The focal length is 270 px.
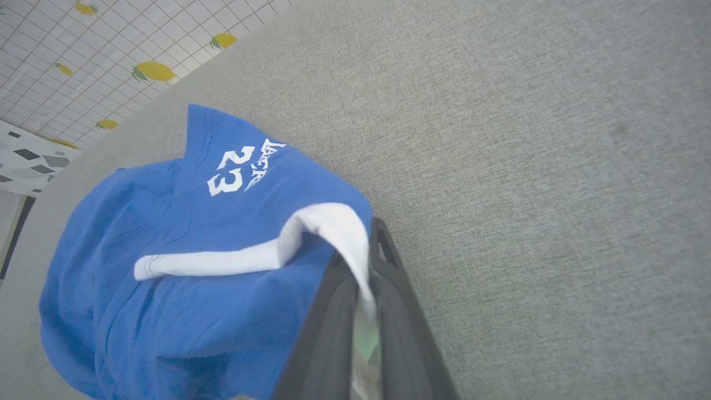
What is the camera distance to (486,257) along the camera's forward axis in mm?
135

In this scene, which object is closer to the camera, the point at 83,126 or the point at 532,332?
the point at 532,332

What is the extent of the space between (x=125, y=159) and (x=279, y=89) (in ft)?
0.788

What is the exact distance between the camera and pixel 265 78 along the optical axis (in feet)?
0.865

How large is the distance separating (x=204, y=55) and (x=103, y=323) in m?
0.862

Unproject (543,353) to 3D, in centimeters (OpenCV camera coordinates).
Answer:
(8.1, 6.7, 11.5)

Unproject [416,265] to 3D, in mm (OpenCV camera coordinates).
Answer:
(33, 36, 146)

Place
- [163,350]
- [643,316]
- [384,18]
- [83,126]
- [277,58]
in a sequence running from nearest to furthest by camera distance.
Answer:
[643,316]
[163,350]
[384,18]
[277,58]
[83,126]

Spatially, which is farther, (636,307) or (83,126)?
(83,126)

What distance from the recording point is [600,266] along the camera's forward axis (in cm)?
11.6

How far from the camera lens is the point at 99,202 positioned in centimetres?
21.7

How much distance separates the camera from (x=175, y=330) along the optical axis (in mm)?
142

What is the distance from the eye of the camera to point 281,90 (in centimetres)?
24.5

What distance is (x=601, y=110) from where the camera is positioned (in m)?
0.136

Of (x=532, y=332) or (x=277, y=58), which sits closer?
(x=532, y=332)

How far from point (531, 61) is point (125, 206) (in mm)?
310

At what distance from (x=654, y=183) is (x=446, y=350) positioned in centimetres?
12.2

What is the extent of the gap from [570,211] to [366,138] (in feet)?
0.397

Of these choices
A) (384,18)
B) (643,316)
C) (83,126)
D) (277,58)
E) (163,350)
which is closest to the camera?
(643,316)

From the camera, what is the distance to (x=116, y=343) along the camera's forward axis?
0.165 meters

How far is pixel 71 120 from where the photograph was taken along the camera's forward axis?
0.922 meters

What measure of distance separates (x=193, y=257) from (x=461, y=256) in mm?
150

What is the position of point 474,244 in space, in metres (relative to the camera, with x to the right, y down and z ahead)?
(0.060, 0.023, 0.139)
